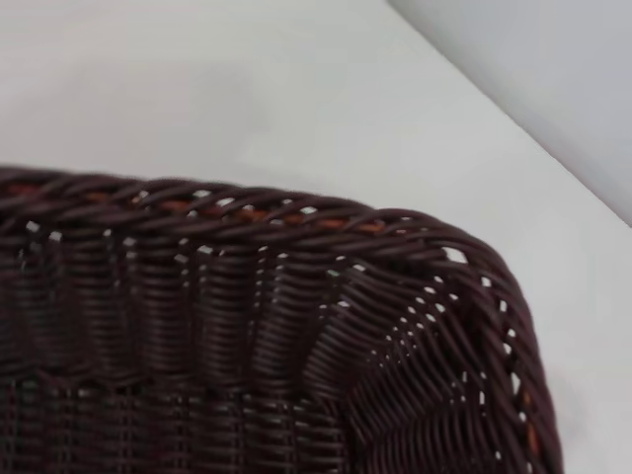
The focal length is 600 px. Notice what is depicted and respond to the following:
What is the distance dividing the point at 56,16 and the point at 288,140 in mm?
155

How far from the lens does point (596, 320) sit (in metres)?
0.364

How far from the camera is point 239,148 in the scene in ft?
1.117

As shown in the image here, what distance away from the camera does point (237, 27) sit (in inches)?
14.85

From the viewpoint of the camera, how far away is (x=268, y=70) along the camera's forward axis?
36.8 cm

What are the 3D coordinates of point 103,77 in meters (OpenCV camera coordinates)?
(-0.126, -0.092, 0.346)

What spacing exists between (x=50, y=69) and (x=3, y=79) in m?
0.025

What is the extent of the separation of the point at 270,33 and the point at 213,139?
8.8 cm

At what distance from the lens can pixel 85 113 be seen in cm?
33.4

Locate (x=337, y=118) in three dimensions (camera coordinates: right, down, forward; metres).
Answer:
(0.009, -0.073, 0.364)

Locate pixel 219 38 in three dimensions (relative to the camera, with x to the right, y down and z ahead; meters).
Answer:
(-0.064, -0.124, 0.372)

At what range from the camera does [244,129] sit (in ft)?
1.137

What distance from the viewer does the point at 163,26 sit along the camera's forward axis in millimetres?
367

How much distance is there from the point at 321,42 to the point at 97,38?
0.136 m

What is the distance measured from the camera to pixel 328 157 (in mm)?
350

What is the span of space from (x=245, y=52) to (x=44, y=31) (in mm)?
115

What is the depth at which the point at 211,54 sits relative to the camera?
366mm

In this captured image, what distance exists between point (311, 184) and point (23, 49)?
7.09 inches
